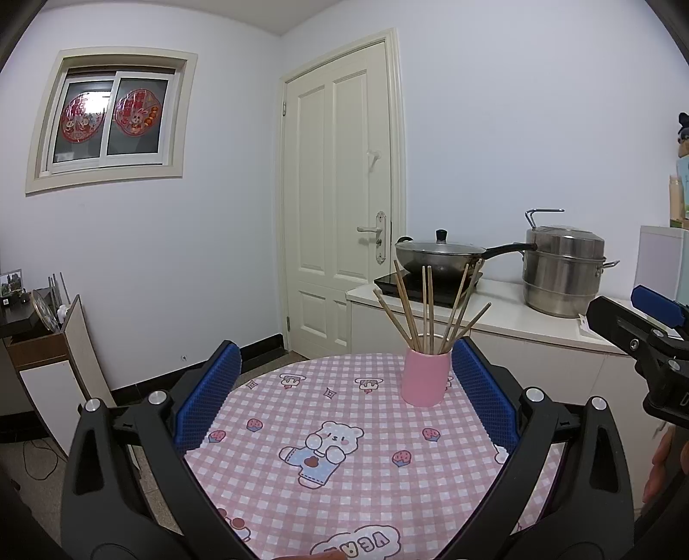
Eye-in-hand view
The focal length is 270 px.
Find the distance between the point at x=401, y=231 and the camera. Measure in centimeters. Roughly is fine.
121 cm
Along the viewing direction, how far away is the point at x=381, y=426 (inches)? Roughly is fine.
14 in
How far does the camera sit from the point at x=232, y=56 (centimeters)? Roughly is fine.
128 cm
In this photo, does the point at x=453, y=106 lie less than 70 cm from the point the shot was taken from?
no
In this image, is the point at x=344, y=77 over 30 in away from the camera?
yes
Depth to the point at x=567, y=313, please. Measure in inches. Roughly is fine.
21 in
